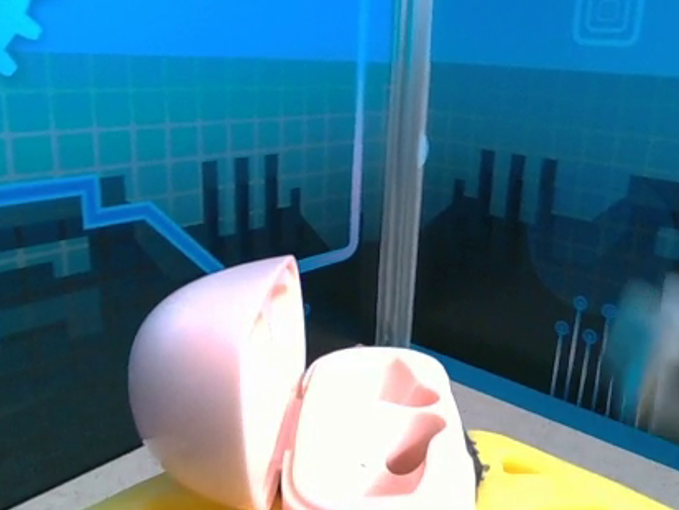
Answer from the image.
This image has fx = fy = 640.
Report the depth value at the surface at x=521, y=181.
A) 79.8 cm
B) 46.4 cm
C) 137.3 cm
A) 79.8 cm
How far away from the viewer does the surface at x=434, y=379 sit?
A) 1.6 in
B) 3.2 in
B) 3.2 in
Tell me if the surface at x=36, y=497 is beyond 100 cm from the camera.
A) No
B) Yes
A) No
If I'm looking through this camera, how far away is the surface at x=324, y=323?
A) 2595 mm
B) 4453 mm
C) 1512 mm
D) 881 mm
D) 881 mm
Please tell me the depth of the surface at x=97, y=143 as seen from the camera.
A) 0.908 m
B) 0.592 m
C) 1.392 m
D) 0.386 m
B) 0.592 m
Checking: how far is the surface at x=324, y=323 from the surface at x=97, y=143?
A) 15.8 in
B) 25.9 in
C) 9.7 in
A) 15.8 in
